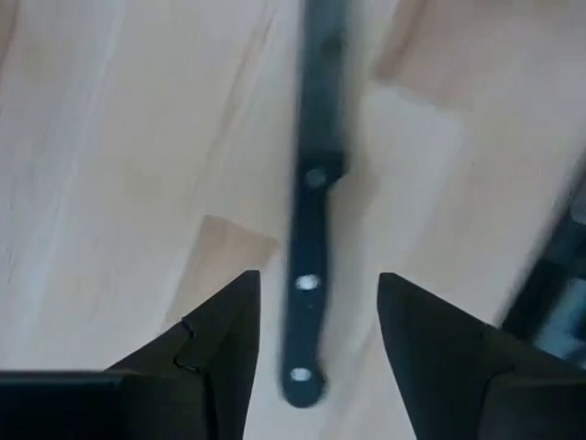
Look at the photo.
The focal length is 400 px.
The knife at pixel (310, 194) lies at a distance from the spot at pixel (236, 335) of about 7.9 cm.
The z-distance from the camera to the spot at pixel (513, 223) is 16.3 cm.
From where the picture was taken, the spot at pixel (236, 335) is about 7.3 cm away.
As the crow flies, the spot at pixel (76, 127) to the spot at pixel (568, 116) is 18.6 cm.
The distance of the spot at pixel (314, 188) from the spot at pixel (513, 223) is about 8.6 cm.
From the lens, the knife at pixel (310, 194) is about 14.4 cm away.
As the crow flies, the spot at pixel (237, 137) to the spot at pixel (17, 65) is 8.1 cm.
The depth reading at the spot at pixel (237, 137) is 14.7 cm.
